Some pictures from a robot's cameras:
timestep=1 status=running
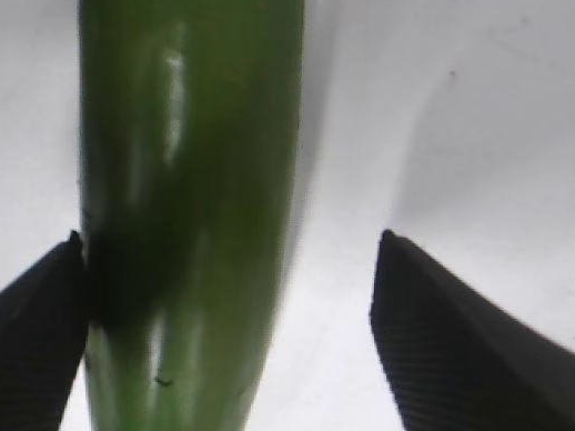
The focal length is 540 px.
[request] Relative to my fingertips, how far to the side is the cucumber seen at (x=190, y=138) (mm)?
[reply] 7 mm left.
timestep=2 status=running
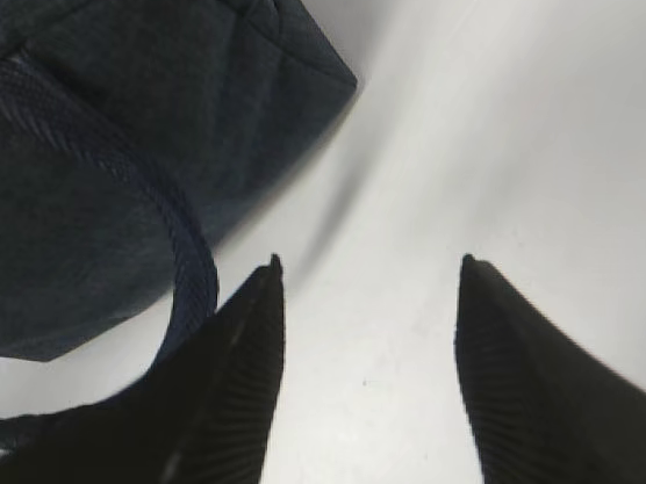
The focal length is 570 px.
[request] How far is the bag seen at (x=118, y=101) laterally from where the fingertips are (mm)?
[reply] 66 mm left.
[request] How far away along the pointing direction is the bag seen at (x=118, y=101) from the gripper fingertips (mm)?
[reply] ~52 mm.
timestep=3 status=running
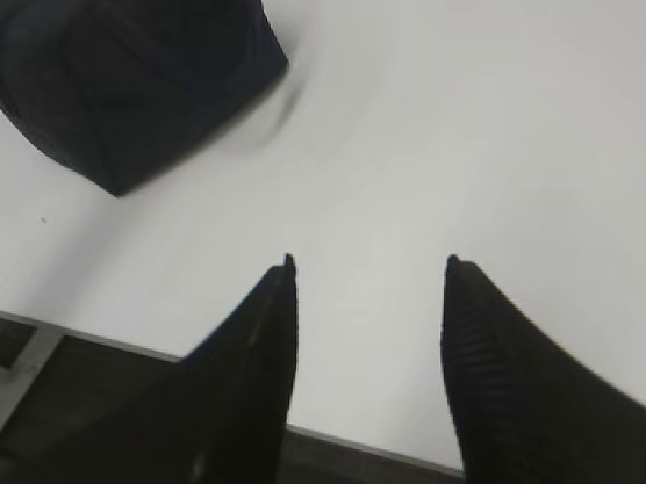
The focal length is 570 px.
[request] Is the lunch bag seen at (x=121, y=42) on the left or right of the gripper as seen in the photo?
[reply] Left.
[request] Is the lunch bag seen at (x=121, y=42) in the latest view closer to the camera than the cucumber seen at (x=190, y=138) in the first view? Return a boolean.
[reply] False
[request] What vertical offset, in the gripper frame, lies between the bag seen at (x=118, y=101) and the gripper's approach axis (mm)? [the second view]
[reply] 30 mm up.
